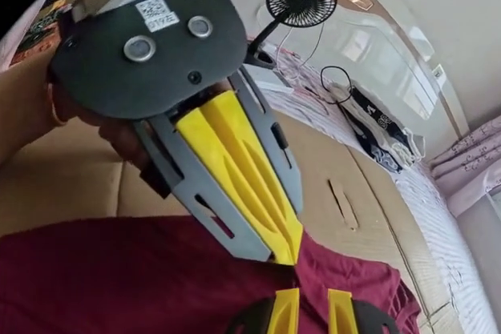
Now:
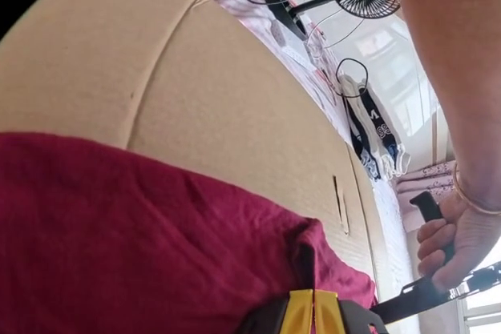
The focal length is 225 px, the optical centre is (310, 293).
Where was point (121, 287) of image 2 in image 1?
[118, 296]
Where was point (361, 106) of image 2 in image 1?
[357, 106]
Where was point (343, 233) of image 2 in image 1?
[348, 229]
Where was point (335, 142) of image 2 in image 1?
[329, 148]
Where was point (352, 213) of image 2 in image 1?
[361, 208]
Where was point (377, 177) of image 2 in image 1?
[398, 168]
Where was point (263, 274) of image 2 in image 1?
[234, 277]
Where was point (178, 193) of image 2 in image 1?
[151, 233]
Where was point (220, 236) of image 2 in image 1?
[189, 255]
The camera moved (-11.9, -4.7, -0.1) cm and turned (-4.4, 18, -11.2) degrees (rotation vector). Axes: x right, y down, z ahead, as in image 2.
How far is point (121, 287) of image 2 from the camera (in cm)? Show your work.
Match in image 1: (118, 296)
Lens distortion: too large to triangulate
Depth ≈ 11.0 cm
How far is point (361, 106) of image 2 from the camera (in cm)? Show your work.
Match in image 1: (357, 106)
Lens distortion: too large to triangulate
Depth ≈ 96.4 cm
